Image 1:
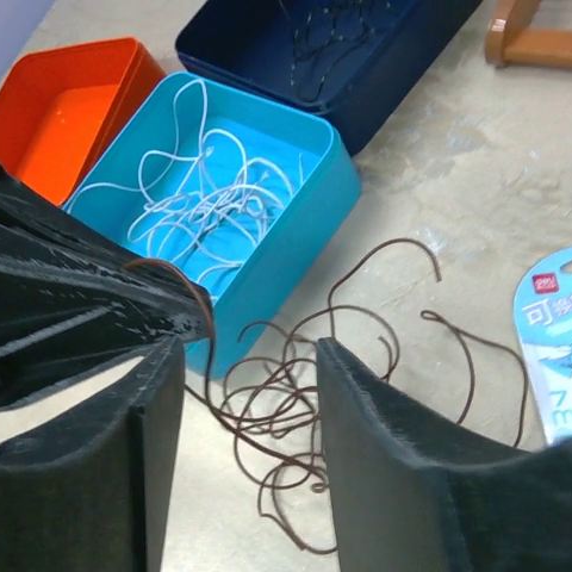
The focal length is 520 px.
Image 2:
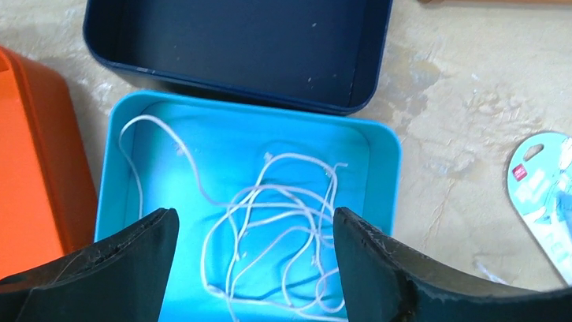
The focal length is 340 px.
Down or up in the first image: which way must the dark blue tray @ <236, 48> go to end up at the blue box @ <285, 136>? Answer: Down
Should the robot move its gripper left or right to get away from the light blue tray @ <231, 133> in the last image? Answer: Right
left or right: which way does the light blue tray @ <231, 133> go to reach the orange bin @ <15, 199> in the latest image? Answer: Left
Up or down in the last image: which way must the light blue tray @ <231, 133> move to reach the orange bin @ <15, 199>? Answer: Down
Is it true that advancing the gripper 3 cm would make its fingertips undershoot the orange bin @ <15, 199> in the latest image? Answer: Yes
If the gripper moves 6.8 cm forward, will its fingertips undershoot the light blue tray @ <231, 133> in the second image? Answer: Yes
